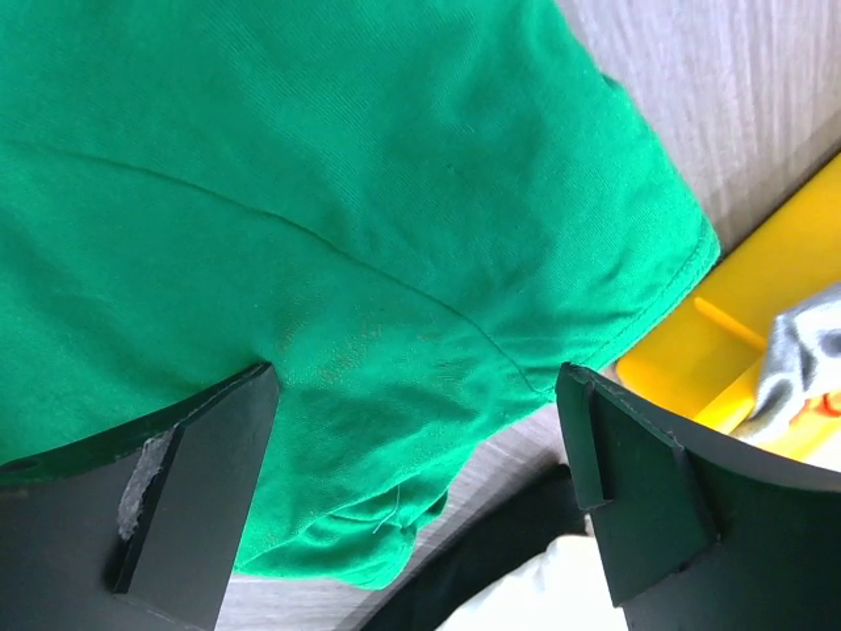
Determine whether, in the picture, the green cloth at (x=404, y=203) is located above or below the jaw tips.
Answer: In the picture, the green cloth at (x=404, y=203) is above the jaw tips.
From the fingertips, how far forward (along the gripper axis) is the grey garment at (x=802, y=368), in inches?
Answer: 1.3 inches from the fingertips.
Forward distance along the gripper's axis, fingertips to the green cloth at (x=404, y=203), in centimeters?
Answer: About 2.9 centimeters, forward only.
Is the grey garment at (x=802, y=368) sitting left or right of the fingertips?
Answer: right
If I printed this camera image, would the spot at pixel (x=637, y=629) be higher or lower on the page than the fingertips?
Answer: In the camera image, the spot at pixel (x=637, y=629) appears lower than the fingertips.
